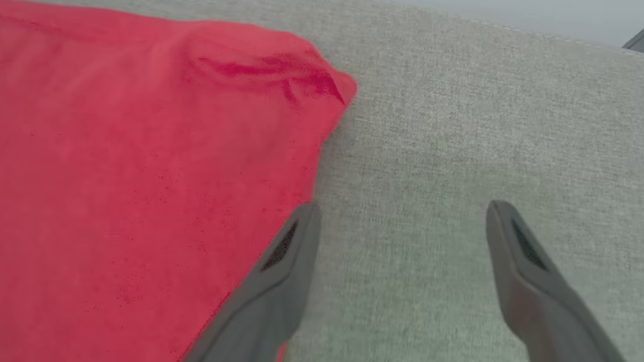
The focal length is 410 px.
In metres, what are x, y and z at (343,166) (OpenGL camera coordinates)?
(0.010, 0.006, -0.187)

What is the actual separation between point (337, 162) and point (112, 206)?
0.299ft

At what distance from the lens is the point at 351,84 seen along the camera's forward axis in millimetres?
194

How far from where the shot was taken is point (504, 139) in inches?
7.60

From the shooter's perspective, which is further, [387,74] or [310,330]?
[387,74]

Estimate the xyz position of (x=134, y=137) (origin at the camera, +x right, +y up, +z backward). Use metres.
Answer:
(-0.079, 0.019, -0.191)

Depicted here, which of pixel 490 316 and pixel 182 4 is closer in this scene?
pixel 490 316

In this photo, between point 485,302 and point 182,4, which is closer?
point 485,302

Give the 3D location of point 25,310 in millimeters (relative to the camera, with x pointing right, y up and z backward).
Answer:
(-107, -47, -173)

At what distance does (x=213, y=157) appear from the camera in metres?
0.19

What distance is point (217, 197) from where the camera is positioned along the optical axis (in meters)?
0.18

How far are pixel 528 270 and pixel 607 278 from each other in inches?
5.36

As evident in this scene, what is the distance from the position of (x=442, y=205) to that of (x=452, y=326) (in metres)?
0.05

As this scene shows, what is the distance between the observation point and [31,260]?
177mm

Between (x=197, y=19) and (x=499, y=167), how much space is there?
164 mm

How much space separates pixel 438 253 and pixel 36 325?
15.4 cm

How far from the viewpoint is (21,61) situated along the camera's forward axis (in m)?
0.20

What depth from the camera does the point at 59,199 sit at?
18.4 cm

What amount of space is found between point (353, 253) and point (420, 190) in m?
0.04

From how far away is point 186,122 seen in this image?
193 mm

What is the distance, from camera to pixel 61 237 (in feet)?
0.59
